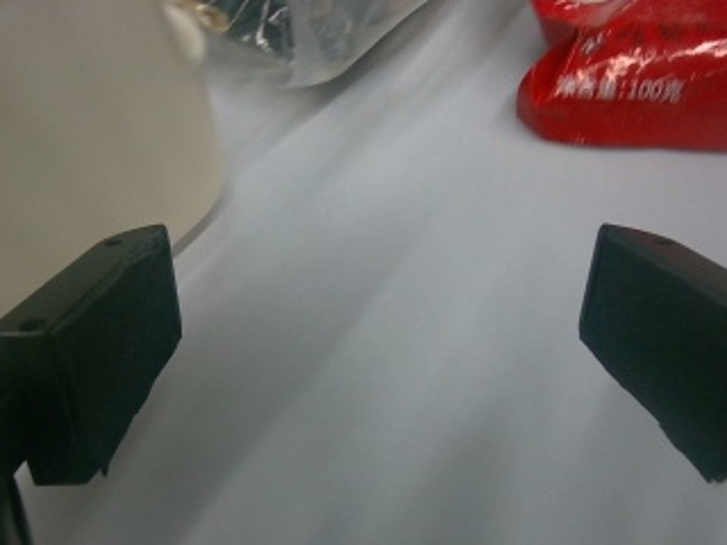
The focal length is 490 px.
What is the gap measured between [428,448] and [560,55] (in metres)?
0.14

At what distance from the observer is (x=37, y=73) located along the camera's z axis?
0.266 feet

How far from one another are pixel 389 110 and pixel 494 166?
44 millimetres

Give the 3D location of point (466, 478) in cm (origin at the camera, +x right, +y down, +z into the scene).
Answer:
(2.4, 4.8, 11.5)

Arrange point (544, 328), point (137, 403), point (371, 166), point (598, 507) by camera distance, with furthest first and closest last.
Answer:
point (371, 166)
point (544, 328)
point (598, 507)
point (137, 403)

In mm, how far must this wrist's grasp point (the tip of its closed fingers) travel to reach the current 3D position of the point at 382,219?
49

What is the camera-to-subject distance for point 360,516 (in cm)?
11.1

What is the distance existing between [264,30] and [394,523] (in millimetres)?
161

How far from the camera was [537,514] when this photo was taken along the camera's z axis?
0.11 m

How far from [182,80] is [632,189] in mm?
138

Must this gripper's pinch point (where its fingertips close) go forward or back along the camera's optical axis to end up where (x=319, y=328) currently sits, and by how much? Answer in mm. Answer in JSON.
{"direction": "forward", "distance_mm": 27}

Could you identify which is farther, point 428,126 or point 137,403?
point 428,126

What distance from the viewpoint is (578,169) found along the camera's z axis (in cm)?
16.5

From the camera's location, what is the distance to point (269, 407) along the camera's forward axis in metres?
0.12

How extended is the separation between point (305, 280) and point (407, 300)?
0.03m

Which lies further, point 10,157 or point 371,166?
point 371,166

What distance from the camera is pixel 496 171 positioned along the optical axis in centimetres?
16.5

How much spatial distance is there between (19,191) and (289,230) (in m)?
0.07

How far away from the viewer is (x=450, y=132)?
0.17m

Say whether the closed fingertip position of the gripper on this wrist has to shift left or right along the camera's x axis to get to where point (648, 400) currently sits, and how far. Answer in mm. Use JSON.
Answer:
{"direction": "right", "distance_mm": 44}

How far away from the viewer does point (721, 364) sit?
6.7cm

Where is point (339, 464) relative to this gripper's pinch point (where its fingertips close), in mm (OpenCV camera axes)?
(-7, 50, 9)

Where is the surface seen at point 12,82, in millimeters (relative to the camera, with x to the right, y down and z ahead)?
(-57, -31, 78)

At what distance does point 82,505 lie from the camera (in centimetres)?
11.1

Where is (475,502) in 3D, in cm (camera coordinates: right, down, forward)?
(2.5, 5.2, 11.2)

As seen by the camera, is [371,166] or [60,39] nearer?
[60,39]

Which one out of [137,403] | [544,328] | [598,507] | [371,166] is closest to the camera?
[137,403]
